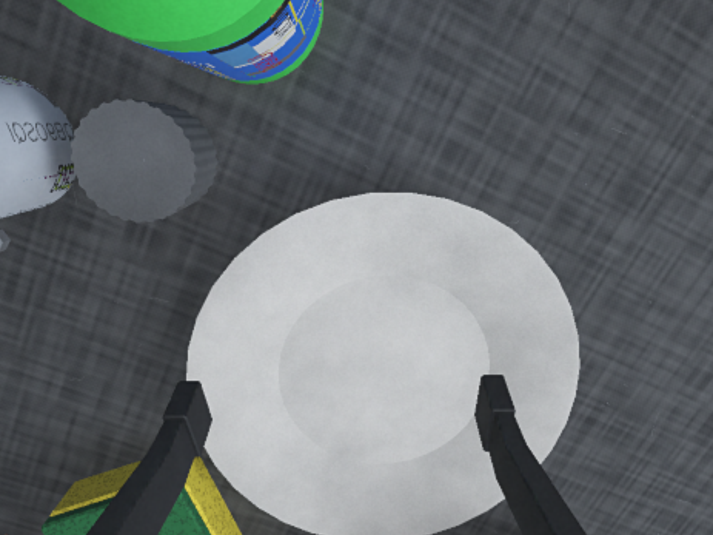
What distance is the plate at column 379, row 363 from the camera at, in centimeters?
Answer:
22.5 centimeters.
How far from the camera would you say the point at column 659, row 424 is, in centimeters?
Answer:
24.8 centimeters.
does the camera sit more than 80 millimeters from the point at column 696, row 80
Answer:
Yes.
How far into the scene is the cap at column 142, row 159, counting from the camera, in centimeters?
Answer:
16.6 centimeters.
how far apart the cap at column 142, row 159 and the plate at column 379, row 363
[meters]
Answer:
0.138 meters.
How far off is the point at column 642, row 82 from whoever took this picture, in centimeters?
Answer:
19.3 centimeters.
